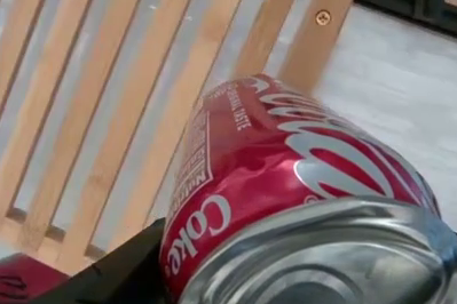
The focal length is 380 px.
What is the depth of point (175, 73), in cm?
21.9
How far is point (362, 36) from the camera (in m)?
0.364
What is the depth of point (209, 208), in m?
0.074
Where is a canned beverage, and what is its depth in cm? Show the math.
Location: (313, 257)
Opposite edges: (167, 226), (451, 230)
Span in pixels = √((451 - 167)² + (230 - 226)²) = 284 px
Real span ≈ 5.7 cm
Distance = focal length · real span / span in pixels = 380 · 5.7 / 284 = 7.6 cm
